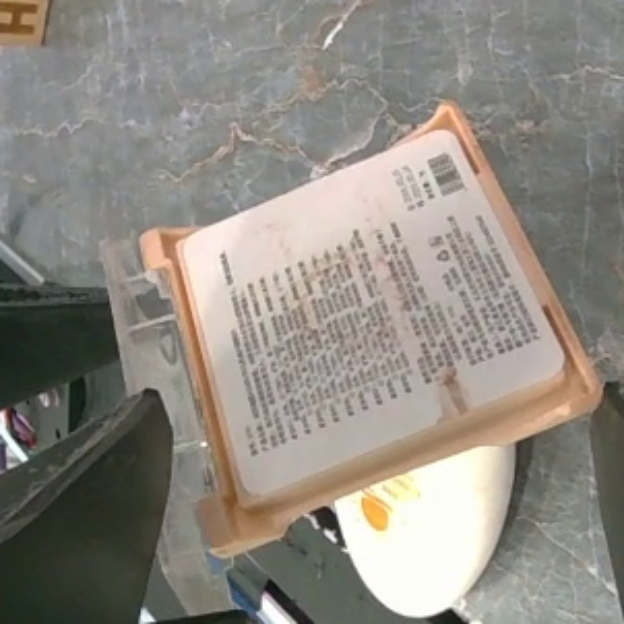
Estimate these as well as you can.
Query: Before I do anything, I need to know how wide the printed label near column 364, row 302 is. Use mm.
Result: roughly 58 mm
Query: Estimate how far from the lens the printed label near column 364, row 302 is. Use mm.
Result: roughly 161 mm
